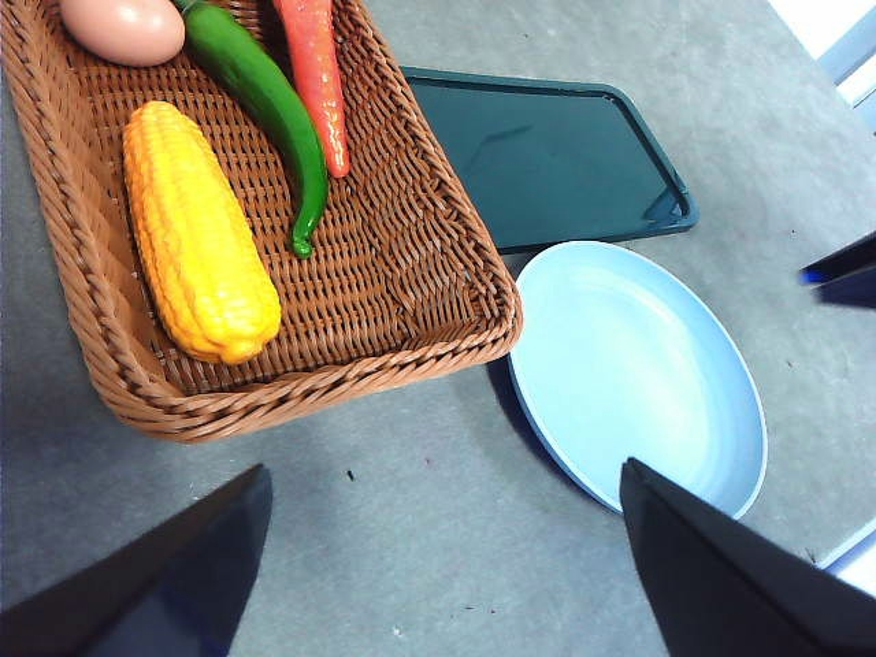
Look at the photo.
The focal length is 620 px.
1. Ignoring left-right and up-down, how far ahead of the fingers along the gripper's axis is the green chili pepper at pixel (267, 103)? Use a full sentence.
The fingertips would draw level with the green chili pepper at pixel (267, 103) after a forward move of 268 mm.
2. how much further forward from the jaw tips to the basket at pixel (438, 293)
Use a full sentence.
The approach depth from the fingertips to the basket at pixel (438, 293) is about 222 mm.
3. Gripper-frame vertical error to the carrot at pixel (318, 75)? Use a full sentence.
The gripper's vertical error to the carrot at pixel (318, 75), expressed in its own frame, is 82 mm up.
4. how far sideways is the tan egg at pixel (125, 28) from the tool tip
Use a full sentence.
Relative to the jaws, the side-to-side position of the tan egg at pixel (125, 28) is 168 mm to the left.
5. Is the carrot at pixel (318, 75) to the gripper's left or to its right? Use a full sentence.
From the hand's current position, the carrot at pixel (318, 75) is to the left.
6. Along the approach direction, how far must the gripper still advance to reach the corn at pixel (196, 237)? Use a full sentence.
To be level with the corn at pixel (196, 237), the gripper must still advance 157 mm.
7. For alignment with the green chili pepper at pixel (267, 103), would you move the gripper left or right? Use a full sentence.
To bring the tool in line with the green chili pepper at pixel (267, 103), nudge it left.
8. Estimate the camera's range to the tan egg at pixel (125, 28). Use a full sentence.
The z-distance from the camera to the tan egg at pixel (125, 28) is 323 mm.
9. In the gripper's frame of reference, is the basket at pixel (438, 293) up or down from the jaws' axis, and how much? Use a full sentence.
The gripper's vertical error to the basket at pixel (438, 293), expressed in its own frame, is 30 mm down.
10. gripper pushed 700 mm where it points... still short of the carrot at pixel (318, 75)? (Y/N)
N
